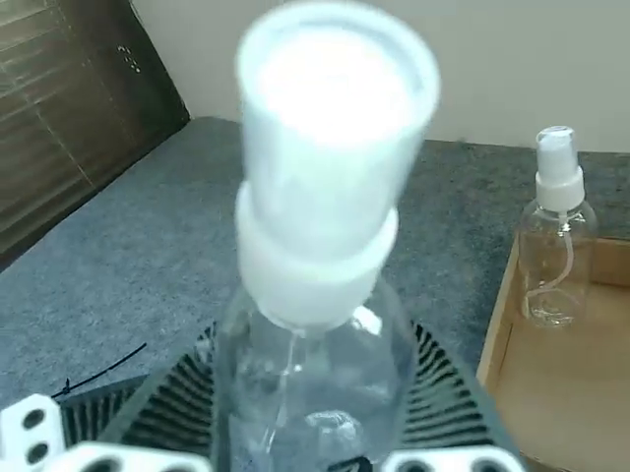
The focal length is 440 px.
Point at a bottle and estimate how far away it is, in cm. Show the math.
Position in the image: (558, 221)
Opposite edges: (521, 221), (595, 232)
Span in the image = sqrt((595 - 521)^2 + (232 - 221)^2) = 75 px
Physical span ≈ 4.2 cm
Distance from the camera = focal length * physical span / span in the image = 440 * 4.2 / 75 = 24.6 cm
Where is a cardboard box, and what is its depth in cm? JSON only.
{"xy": [558, 383], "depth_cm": 27.5}
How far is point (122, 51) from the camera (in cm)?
68.6
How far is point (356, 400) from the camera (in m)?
0.095
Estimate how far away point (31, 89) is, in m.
0.607
